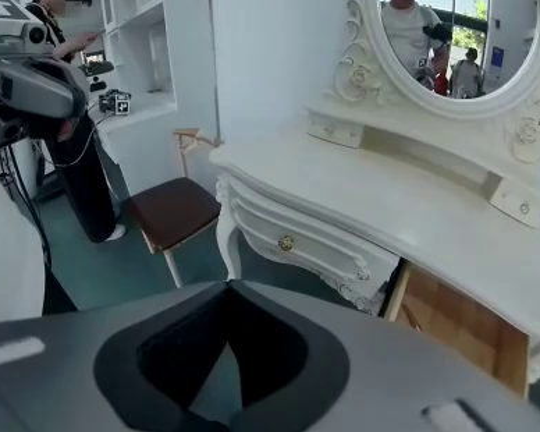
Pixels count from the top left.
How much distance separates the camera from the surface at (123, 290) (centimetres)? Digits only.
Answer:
99.5
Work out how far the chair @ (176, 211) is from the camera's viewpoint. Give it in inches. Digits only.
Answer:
34.6
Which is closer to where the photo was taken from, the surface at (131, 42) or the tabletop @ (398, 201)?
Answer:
tabletop @ (398, 201)
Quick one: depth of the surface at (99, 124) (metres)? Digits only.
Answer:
0.733
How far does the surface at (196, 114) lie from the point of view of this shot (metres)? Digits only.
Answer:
1.015
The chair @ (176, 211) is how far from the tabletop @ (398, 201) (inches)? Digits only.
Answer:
32.5
